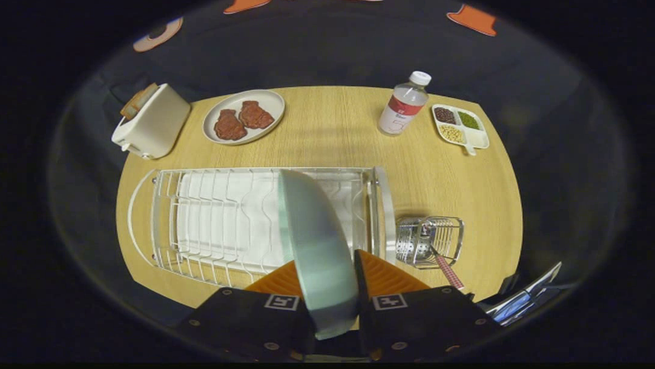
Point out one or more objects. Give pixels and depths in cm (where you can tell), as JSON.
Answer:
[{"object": "plate", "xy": [318, 250]}, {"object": "dish rack", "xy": [212, 220], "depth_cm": 35.0}, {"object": "basket", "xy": [430, 241], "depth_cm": 30.3}, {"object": "spoon", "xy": [445, 268]}, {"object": "worktop", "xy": [333, 135], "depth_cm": 40.7}]

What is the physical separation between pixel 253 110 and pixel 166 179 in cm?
29.7

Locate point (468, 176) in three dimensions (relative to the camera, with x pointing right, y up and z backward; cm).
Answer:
(32.1, 2.1, -36.9)

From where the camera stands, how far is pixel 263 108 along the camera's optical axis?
1.412 ft

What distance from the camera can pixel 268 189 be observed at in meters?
0.366

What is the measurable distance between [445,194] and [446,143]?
0.472 ft

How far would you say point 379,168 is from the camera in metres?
0.297

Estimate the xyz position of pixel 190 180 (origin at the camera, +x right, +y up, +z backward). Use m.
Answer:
(-0.311, 0.011, -0.376)

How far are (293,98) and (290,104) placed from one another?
25 millimetres

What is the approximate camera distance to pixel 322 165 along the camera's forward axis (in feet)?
1.260

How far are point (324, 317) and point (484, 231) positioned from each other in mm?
432

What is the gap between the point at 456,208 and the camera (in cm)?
34.7

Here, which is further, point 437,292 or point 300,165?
point 300,165

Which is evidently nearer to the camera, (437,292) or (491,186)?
(437,292)

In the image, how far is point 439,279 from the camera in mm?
300

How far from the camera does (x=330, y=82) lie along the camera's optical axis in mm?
499

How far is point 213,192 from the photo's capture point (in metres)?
0.367
